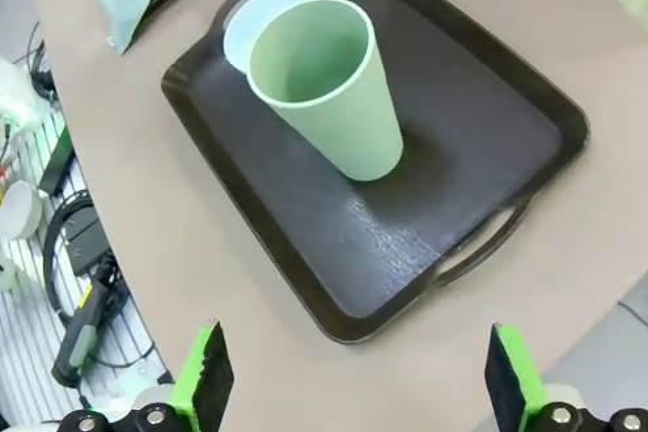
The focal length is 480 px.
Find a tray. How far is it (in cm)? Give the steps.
Location: (492, 131)
Opposite edges: (239, 208), (492, 35)
Span in pixels = sqrt((492 - 239)^2 + (208 - 35)^2) = 306 px
Real span ≈ 28.7 cm
Distance from the camera = focal length * real span / span in pixels = 480 * 28.7 / 306 = 45.0 cm
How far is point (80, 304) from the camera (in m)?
0.612
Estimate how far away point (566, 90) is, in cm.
40.2
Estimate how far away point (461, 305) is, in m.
0.375
